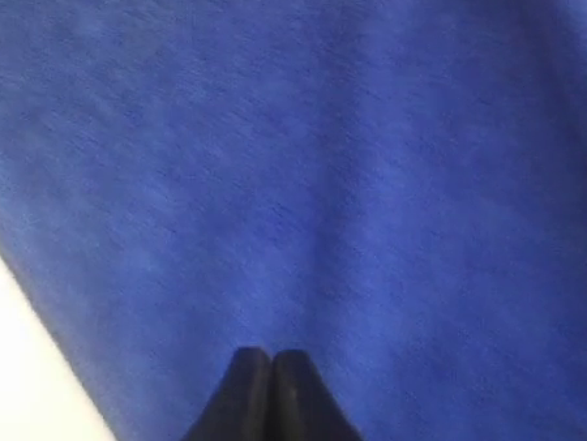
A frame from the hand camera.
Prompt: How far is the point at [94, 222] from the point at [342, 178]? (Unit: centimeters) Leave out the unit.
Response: 7.9

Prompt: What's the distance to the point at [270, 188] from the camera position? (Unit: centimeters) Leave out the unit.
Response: 19.0

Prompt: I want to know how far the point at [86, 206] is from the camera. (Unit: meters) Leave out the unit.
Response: 0.201

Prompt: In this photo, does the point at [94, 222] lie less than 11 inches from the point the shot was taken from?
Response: Yes

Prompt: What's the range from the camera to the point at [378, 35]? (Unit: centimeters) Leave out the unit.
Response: 19.3

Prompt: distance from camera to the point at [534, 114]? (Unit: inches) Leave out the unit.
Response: 7.1

